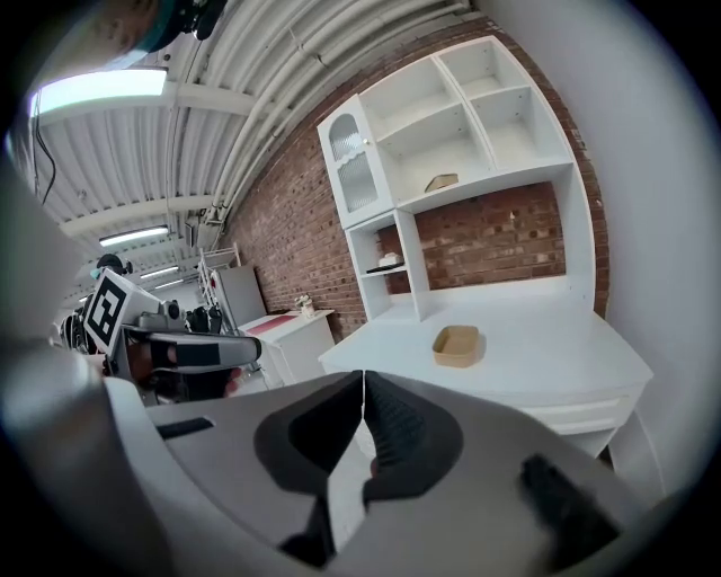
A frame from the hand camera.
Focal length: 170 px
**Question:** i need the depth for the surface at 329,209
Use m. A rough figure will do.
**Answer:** About 1.3 m.

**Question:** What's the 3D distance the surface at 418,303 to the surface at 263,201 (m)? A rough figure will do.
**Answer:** About 2.3 m.

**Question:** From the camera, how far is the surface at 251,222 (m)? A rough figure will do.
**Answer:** About 2.2 m.

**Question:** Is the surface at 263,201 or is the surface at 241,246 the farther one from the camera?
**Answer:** The surface at 241,246.

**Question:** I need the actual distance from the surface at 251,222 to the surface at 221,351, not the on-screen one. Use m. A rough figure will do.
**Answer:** About 2.8 m.

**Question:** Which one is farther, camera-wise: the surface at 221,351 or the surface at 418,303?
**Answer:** The surface at 418,303.

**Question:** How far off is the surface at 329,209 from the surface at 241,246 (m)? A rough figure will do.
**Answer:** About 2.3 m.

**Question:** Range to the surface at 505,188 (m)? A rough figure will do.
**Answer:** About 0.6 m.

